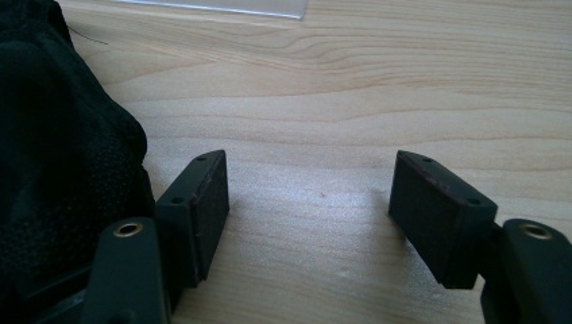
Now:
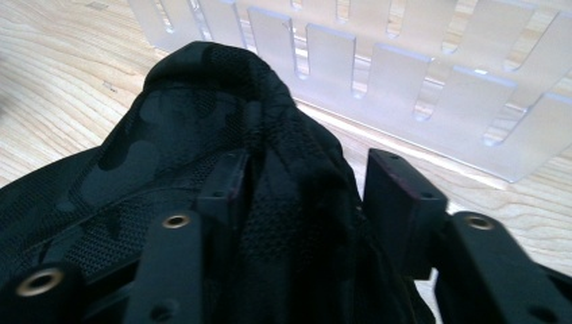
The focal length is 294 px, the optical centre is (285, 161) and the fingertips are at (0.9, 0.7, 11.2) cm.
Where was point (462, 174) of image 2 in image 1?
[250, 25]
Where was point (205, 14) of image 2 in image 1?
out of view
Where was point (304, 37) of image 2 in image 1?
out of view
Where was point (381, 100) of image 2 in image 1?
out of view
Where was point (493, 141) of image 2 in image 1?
out of view
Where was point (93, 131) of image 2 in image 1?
out of view
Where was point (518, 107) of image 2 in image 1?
out of view
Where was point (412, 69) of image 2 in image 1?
out of view
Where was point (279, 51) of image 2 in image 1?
out of view
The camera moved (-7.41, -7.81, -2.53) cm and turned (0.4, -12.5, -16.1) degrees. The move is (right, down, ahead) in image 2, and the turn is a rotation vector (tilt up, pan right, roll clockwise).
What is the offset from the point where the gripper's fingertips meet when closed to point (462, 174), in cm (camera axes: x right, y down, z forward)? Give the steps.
Same point in image 1: (250, 25)
Lens distortion: small
With the camera's turn undone = (250, 25) rotated by (-0.4, 12.5, 16.1) degrees = (353, 30)
Parallax in y = 30 - 174 = -144 px
Pixels from centre = 30 - 161 = -131 px
Depth = (focal length * move down - pixels from centre * move ahead) / parallax = (294 * (-7.81) - (-131) * (-2.53)) / (-144) = (-2296.14 - 331.43) / (-144) = -2627.57 / (-144) = 18.2 cm
Right of the camera = (x - centre x) * depth / focal length = (462 - 285) * 18.2 / 294 = 11.0 cm
Down from the camera = (y - centre y) * depth / focal length = (174 - 161) * 18.2 / 294 = 0.8 cm
From the fingertips = (right, down, depth) - fingertips = (11.0, 0.8, 18.2) - (0.9, 0.7, 11.2) = (10.1, 0.1, 7.0) cm
Is that point where the fingertips would close? no
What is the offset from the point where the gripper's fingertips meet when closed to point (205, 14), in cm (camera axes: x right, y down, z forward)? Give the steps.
Same point in image 1: out of view, so can't triangulate
Depth ~ 19.2 cm
Right of the camera = (x - centre x) * depth / focal length = (205 - 285) * 19.2 / 294 = -5.2 cm
Down from the camera = (y - centre y) * depth / focal length = (14 - 161) * 19.2 / 294 = -9.6 cm
From the fingertips = (right, down, depth) - fingertips = (-5.2, -9.6, 19.2) - (0.9, 0.7, 11.2) = (-6.1, -10.3, 8.0) cm
Is that point where the fingertips would close? no
